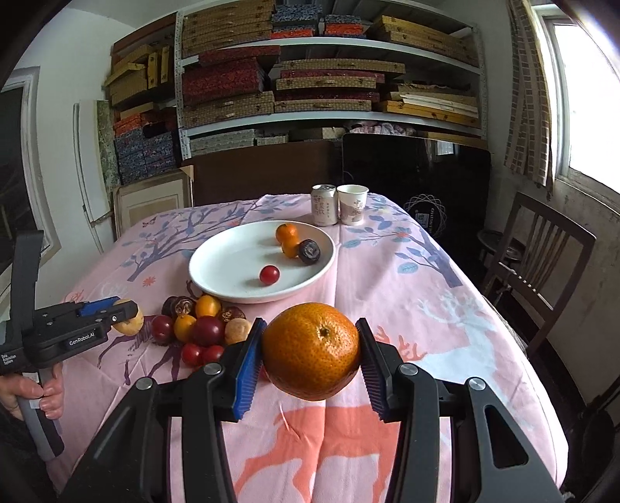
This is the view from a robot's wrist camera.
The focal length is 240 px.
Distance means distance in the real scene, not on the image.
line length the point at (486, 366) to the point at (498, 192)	146.8 cm
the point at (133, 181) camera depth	122.3 cm
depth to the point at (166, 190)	118.5 cm
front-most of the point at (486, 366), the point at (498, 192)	the point at (486, 366)
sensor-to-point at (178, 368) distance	24.0 cm
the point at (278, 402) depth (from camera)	21.0 cm
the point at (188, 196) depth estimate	120.6 cm
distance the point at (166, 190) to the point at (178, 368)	130.8 cm
